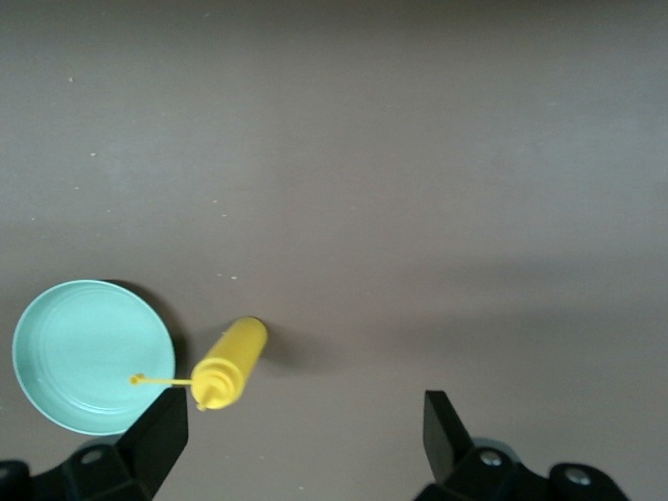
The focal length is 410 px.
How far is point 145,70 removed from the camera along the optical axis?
0.47m

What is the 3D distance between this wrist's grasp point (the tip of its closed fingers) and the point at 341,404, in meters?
0.38

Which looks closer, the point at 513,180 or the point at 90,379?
the point at 513,180

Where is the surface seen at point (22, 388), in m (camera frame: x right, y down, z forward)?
(-0.388, 0.168, 0.494)

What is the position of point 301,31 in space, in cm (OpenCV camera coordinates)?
(-4.1, -25.4, 46.3)

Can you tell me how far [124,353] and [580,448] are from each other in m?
0.60

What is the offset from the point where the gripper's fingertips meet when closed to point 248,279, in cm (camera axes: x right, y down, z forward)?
(-9.7, -2.7, 33.4)

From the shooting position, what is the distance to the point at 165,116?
476 millimetres

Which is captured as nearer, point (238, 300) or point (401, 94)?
point (401, 94)

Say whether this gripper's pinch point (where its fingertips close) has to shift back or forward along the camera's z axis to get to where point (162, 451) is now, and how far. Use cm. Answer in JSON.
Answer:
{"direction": "back", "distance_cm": 3.6}

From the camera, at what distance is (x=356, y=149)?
47.7cm

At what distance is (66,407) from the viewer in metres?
0.51

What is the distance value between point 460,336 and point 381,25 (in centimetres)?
38.2

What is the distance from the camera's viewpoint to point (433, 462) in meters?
0.13

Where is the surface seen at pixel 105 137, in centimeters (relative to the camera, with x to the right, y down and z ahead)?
(-27.7, -13.8, 48.0)

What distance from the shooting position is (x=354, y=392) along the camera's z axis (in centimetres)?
51.4

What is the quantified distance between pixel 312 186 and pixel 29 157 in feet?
1.13

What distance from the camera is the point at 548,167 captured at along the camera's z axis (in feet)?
1.56

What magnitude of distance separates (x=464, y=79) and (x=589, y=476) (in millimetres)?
459

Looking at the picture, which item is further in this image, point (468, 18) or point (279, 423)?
point (279, 423)

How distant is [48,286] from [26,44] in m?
0.29

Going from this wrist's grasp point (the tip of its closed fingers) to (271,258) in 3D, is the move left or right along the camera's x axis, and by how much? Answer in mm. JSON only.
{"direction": "left", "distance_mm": 68}

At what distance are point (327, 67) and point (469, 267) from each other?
0.29 metres

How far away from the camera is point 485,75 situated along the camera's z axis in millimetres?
465

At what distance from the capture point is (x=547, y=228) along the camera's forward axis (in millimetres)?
485
